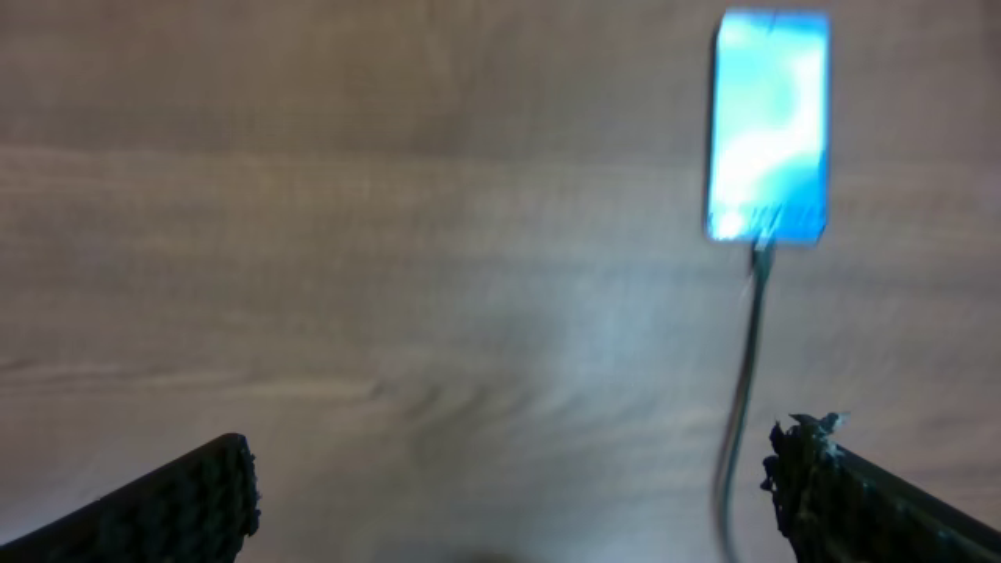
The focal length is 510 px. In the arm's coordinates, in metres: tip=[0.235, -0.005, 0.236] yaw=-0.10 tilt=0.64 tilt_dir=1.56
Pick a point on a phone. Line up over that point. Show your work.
Phone: pixel (767, 202)
Spot straight below the gripper: (522, 401)
Error right in the picture ≈ 0.162 m
Error up in the picture ≈ 0.133 m
Picture right, in the arm's axes = (cos(yaw), sin(yaw)) = (cos(-0.10), sin(-0.10)) = (0.995, -0.100)
Picture up, in the arm's axes = (-sin(yaw), cos(yaw)) = (0.100, 0.995)
Move = error right × picture right + error up × picture up = 0.162 × (0.995, -0.100) + 0.133 × (0.100, 0.995) = (0.174, 0.116) m
Goal = tip + move = (0.235, -0.005) + (0.174, 0.116) = (0.409, 0.111) m
Length of the move = √(0.174² + 0.116²) = 0.209 m
Lined up before moving (within 0.02 m)? 0.209 ≥ 0.02, so no
